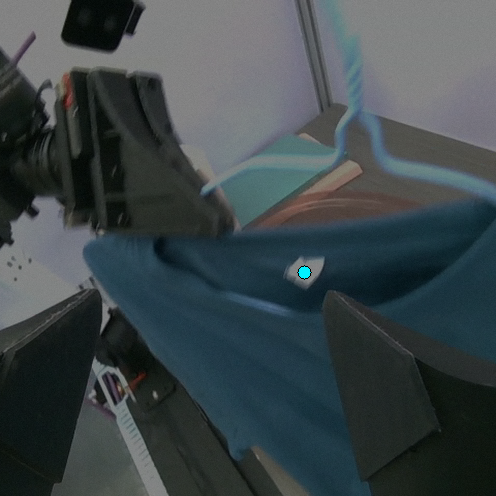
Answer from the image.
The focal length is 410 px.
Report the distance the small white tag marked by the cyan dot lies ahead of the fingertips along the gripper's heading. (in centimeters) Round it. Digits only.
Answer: 5
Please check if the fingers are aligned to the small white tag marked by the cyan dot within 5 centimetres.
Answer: no
